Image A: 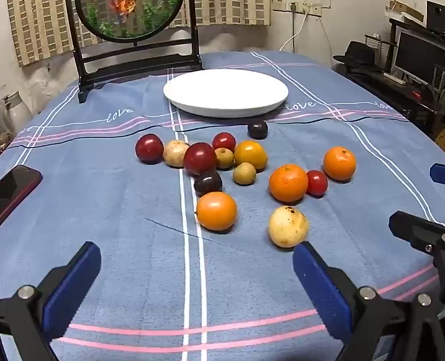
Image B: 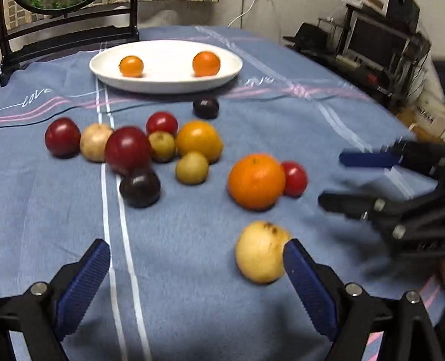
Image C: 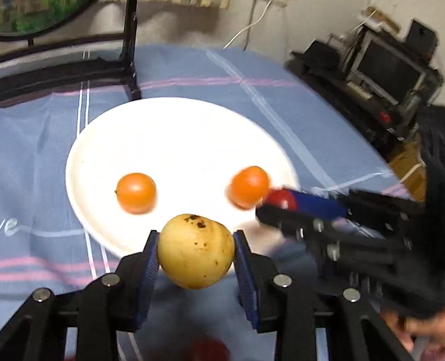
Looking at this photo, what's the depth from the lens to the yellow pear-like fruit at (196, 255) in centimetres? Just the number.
9.7
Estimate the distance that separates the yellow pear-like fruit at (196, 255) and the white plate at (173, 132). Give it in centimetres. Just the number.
23.6
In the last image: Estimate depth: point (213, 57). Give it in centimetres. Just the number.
51.8
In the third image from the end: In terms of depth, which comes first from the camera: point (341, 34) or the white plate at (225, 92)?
white plate at (225, 92)
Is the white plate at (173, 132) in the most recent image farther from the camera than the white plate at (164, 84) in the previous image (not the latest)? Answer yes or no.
Yes
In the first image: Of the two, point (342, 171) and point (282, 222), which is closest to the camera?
point (282, 222)
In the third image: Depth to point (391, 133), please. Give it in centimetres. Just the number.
81.8
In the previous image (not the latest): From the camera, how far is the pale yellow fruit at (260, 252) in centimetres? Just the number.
12.5
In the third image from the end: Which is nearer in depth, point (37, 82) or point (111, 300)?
point (111, 300)
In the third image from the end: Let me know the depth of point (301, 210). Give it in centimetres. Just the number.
24.7
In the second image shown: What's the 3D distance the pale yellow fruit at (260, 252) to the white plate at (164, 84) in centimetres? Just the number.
22.9
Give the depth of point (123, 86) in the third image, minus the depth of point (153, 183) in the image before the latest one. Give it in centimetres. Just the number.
21.2
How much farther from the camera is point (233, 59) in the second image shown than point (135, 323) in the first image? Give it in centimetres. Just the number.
23.4
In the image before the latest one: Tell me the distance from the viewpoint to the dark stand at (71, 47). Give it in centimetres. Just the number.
41.1
